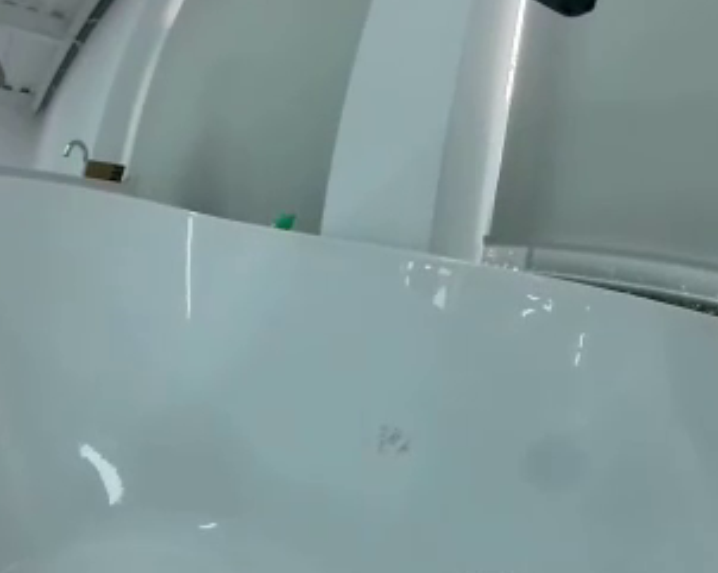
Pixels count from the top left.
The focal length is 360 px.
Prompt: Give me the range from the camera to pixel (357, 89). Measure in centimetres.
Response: 60.3 centimetres.

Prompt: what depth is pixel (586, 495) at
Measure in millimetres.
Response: 227 millimetres.

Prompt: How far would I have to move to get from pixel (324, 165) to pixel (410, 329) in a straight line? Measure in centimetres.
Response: 60.6 centimetres.

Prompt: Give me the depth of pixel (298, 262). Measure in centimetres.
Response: 52.4 centimetres.

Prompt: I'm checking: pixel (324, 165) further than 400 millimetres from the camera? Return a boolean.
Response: True

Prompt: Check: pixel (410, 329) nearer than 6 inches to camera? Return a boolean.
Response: False

